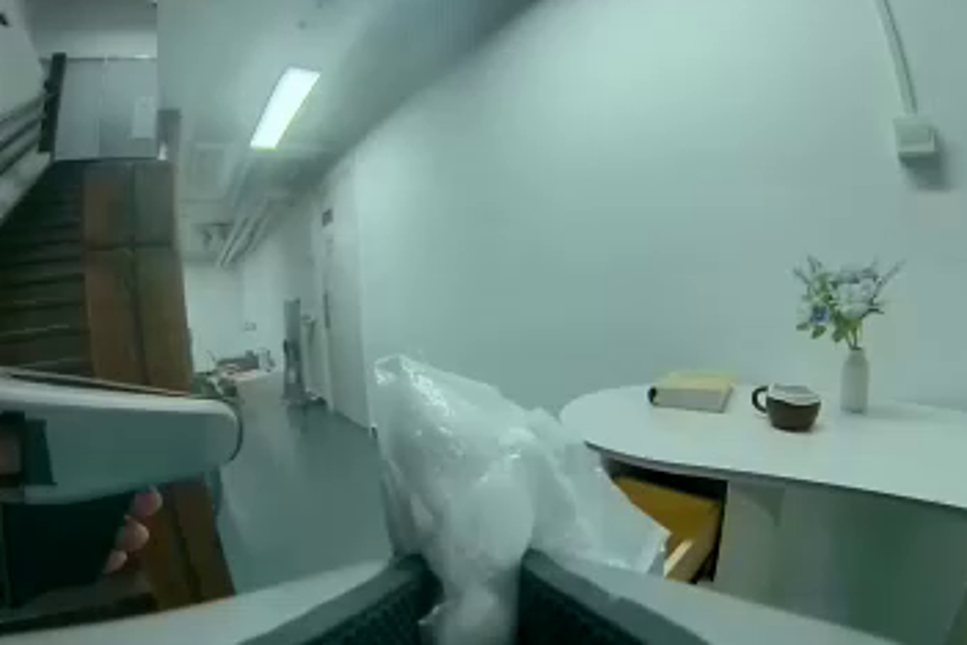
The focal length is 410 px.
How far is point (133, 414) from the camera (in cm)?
10.8
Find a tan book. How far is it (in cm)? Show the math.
Pixel: (681, 387)
Endpoints: (648, 392), (728, 392)
Size in the image = 728 − 648 = 80 px
Actual size ≈ 16.8 cm
Distance = focal length × actual size / size in the image = 410 × 16.8 / 80 = 86.1 cm
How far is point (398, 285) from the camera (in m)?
2.43
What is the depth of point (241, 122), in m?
2.63
